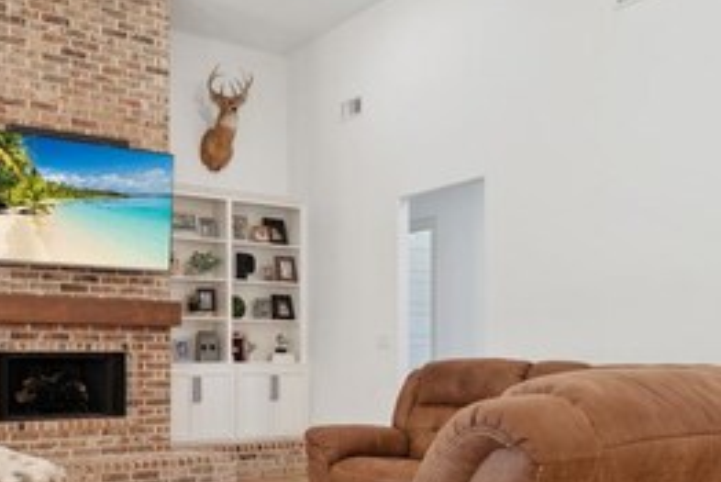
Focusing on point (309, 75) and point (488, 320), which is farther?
point (309, 75)

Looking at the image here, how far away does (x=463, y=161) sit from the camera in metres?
6.35

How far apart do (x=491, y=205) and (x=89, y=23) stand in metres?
3.27

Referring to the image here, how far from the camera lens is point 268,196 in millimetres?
7498

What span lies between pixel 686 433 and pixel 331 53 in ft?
22.2

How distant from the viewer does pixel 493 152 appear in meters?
6.12

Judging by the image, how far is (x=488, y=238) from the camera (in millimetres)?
6010

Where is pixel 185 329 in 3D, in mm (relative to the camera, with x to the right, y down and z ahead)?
(-1548, 782, 7015)

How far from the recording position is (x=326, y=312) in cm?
746

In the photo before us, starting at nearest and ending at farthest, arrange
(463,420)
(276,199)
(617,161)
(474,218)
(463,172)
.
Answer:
(463,420), (617,161), (463,172), (276,199), (474,218)

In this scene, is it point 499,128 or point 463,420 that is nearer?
point 463,420

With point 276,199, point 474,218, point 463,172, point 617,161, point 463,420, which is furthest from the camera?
point 474,218

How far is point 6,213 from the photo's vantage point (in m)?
5.56

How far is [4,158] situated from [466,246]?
495 centimetres

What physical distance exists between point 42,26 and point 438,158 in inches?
122

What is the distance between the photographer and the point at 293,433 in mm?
7159

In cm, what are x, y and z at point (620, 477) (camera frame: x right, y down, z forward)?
(37, 35, 121)

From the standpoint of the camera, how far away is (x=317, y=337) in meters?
7.51

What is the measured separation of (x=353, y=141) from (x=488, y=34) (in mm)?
1584

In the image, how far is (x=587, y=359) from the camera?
5.24 metres

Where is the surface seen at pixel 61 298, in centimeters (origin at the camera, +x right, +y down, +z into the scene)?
(-216, 41, 565)

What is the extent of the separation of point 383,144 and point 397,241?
827 mm

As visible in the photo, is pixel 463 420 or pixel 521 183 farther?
pixel 521 183
